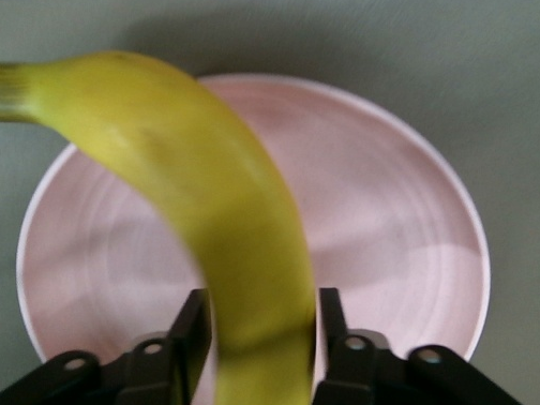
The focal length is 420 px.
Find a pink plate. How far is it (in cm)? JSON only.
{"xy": [107, 278], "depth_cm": 18.9}
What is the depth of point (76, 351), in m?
0.111
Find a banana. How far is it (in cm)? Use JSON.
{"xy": [133, 111], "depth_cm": 11.2}
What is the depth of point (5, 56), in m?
0.166
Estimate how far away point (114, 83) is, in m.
0.115
